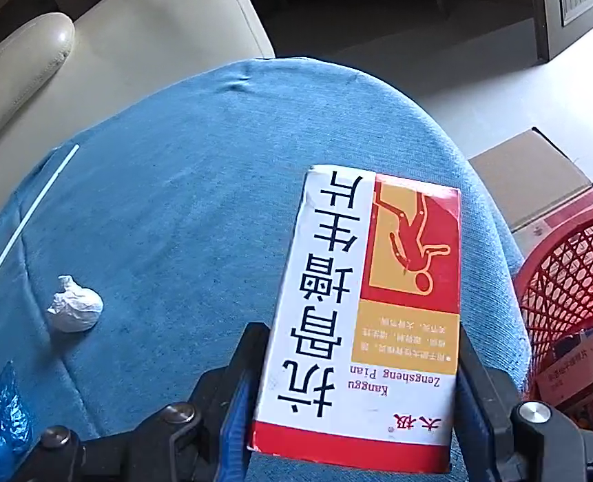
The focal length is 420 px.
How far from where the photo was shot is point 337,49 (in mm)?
1804

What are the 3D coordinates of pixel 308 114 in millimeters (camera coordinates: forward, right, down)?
(425, 10, -131)

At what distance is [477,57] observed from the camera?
1354 mm

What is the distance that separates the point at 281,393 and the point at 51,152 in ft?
2.670

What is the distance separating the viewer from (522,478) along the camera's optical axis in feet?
0.201

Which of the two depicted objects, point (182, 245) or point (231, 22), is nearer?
point (182, 245)

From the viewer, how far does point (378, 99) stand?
0.390 m

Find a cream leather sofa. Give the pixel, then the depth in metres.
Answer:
(76, 61), 0.677 metres

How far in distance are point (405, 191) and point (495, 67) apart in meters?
1.473

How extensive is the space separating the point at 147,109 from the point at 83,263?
30.8cm

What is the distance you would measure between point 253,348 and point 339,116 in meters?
0.336

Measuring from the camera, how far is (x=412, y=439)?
0.278ft

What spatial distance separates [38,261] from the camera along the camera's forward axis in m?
0.503

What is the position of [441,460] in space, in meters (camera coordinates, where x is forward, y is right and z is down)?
(0.083, 0.031, 0.051)

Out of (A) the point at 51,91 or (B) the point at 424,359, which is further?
(A) the point at 51,91

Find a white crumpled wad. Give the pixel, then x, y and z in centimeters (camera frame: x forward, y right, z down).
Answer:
(74, 305), at (34.5, -20.3, 5.9)

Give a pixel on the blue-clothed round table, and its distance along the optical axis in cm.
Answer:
(186, 177), 44.9 cm

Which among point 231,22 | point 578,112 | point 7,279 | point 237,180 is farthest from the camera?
point 578,112

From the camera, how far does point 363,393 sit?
90mm

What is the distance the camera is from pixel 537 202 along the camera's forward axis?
44.5 centimetres
